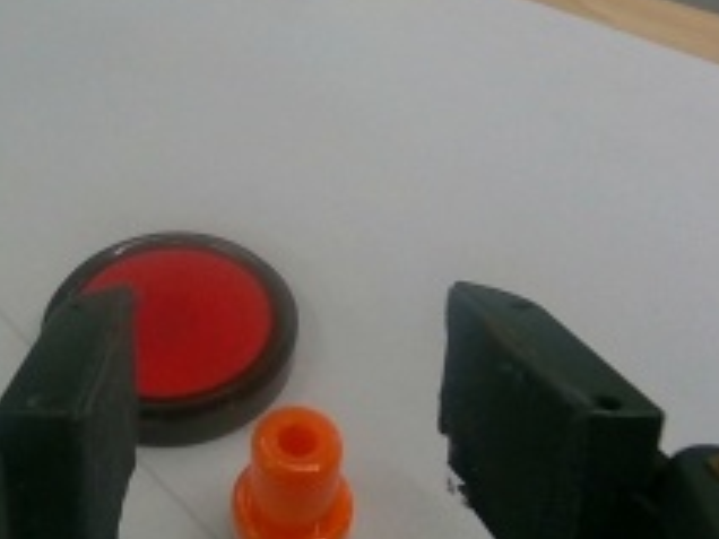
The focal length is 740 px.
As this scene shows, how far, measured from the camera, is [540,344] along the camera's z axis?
3.54 inches

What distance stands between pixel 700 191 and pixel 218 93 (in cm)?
18.2

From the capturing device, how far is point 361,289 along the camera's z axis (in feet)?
0.747

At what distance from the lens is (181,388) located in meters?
0.178

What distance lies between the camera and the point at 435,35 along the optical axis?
356 mm

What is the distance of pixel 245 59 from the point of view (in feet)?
1.073

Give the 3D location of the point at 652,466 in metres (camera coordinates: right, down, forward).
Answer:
(0.028, 0.019, 0.078)

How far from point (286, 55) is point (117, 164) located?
0.341ft

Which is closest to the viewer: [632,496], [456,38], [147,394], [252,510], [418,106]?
[632,496]

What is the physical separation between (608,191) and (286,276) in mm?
120

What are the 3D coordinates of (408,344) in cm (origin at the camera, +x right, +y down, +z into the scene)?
(1.3, 2.1, 21.3)

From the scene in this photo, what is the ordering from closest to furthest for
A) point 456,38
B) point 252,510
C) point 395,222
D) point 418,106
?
point 252,510, point 395,222, point 418,106, point 456,38

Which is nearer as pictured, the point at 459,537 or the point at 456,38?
the point at 459,537

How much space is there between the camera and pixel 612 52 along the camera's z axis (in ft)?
1.156

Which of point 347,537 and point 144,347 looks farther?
point 144,347

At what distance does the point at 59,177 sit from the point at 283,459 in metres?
0.165

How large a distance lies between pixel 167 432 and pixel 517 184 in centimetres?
15.8

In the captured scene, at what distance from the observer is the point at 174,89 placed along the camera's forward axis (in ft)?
0.998

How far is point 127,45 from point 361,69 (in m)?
0.107

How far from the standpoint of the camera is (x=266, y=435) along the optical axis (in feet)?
0.466

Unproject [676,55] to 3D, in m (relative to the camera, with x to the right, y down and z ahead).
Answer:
(0.135, -0.093, 0.354)

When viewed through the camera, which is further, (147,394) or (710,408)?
(710,408)

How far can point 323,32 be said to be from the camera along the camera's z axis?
0.351 metres
